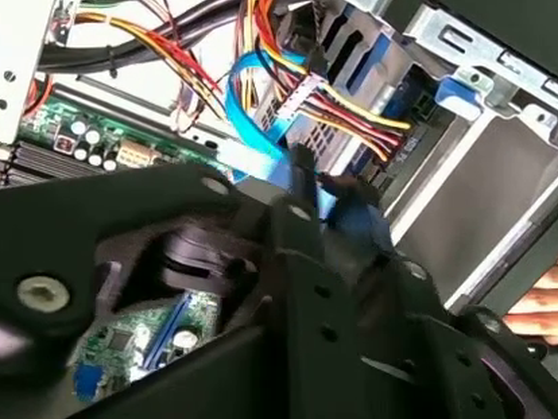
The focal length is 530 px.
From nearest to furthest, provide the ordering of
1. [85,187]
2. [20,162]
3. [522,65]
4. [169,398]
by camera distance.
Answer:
1. [169,398]
2. [85,187]
3. [522,65]
4. [20,162]

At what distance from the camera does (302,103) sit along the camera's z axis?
0.184 metres

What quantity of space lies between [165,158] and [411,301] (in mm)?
258

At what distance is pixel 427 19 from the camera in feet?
0.550

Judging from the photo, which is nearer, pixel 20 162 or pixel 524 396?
pixel 524 396

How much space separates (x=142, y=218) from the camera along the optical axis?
0.302 ft

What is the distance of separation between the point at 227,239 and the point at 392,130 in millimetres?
108

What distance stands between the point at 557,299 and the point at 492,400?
0.418 m

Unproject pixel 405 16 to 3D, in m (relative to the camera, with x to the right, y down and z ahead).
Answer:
(0.039, -0.060, 0.166)

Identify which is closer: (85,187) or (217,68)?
(85,187)

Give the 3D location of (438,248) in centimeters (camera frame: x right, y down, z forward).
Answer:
(9.0, 2.2, 29.8)

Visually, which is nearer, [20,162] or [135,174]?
[135,174]

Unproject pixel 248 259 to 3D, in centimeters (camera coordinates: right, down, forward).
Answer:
(-0.6, 1.1, 11.5)

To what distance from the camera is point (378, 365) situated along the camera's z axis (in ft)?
0.305

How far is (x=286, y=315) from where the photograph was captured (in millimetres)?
85

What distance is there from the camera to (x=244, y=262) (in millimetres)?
116

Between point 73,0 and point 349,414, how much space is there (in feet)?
0.798

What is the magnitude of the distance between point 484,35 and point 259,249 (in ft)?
0.370

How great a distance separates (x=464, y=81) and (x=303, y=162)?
0.078 m

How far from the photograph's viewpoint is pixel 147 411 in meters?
0.066

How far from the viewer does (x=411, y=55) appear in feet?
0.674

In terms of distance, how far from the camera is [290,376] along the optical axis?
0.238 feet

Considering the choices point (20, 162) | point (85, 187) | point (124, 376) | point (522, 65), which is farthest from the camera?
point (124, 376)
